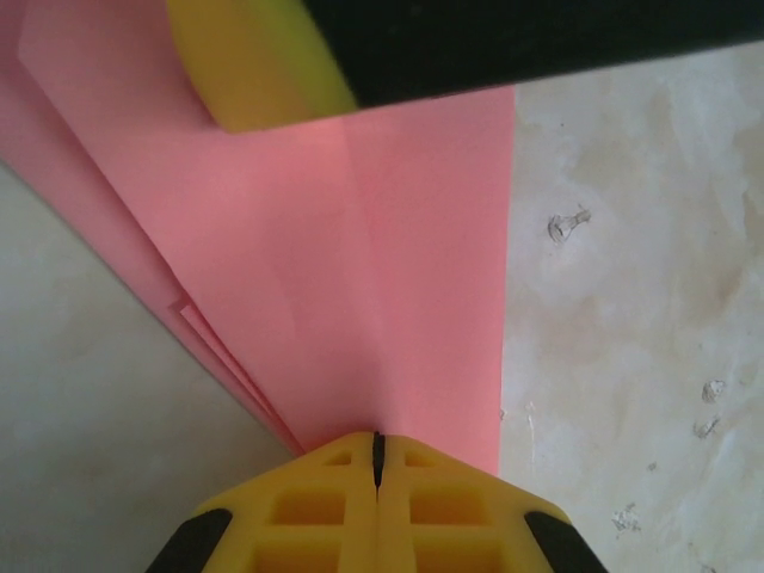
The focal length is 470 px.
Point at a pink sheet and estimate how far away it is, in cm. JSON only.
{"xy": [322, 257], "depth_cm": 9.2}
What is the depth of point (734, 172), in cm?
14.1
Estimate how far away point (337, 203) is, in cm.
9.3
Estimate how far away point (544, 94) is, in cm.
11.4
